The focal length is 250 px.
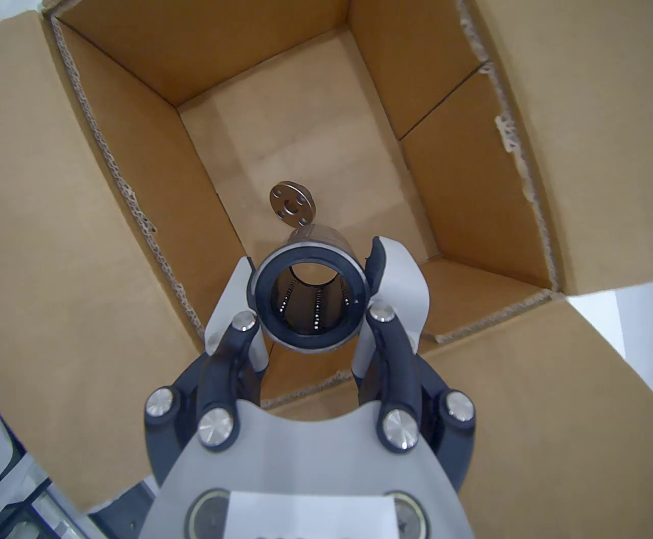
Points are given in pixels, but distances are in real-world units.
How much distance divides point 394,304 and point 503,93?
0.14 m

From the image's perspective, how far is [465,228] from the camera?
222 mm

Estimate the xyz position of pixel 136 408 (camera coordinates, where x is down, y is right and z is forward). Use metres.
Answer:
(0.091, -0.112, 0.145)

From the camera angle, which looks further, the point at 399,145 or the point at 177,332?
the point at 399,145

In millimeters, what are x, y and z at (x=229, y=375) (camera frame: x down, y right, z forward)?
(34, -26, 72)

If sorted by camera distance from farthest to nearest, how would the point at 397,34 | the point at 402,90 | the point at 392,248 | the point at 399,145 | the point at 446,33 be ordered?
1. the point at 399,145
2. the point at 402,90
3. the point at 397,34
4. the point at 446,33
5. the point at 392,248

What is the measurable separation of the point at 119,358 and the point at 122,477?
0.266ft

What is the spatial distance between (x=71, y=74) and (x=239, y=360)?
0.20 meters

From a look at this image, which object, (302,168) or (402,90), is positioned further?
(302,168)

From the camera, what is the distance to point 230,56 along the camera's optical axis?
237mm

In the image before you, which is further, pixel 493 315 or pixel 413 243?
pixel 413 243

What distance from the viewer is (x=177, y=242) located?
6.80 inches

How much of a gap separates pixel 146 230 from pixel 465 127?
0.23 metres

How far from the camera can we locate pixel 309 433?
5.7 cm

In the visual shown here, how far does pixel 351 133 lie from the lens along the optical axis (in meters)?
0.28

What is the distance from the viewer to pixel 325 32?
0.844ft

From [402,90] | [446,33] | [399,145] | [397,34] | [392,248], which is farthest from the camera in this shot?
[399,145]

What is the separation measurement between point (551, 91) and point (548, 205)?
6.2 centimetres

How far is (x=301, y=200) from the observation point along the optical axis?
10.09 inches

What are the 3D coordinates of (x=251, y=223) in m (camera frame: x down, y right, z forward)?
(-0.046, -0.080, 0.296)

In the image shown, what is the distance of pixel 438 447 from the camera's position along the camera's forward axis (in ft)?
0.20

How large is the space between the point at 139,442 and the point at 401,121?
1.140ft

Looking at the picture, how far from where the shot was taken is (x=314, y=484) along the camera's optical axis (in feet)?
0.16
